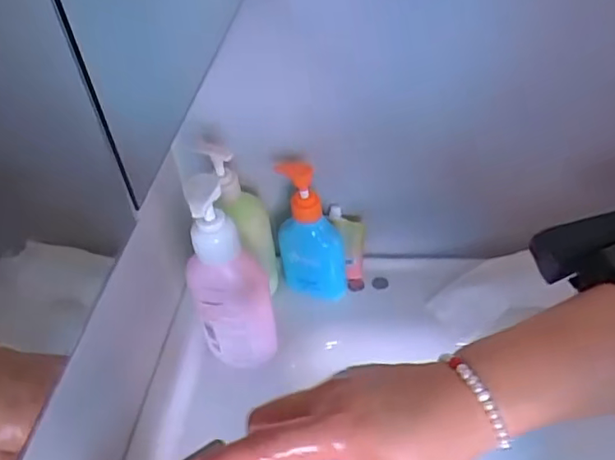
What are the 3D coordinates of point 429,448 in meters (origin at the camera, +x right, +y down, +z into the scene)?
(0.062, 0.111, 0.284)

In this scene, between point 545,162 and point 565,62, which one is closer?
point 565,62

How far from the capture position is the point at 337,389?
30.9cm

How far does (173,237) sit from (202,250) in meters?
0.116

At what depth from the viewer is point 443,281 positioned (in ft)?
2.119

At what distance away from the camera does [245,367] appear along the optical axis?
0.580m

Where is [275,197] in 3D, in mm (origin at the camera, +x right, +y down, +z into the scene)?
(-37, -37, 644)

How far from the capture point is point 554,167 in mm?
630

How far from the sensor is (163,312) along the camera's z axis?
1.830 feet

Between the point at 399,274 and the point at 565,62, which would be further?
the point at 399,274

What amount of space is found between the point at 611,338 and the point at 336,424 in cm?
15.7

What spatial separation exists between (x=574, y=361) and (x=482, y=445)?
67 mm

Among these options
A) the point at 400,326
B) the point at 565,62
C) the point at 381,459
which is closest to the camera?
the point at 381,459

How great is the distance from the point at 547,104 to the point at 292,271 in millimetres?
324

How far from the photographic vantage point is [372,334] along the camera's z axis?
0.609m

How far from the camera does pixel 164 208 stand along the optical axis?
56.4cm

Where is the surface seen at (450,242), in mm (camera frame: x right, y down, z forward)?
(172, 15, 670)

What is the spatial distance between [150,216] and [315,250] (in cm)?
17.3

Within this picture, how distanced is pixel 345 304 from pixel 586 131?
321 mm

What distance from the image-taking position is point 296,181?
1.785 feet

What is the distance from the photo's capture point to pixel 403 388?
29.8 centimetres

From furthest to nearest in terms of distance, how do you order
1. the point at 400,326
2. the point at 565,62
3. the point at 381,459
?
the point at 400,326 → the point at 565,62 → the point at 381,459

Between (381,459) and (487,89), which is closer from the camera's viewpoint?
(381,459)
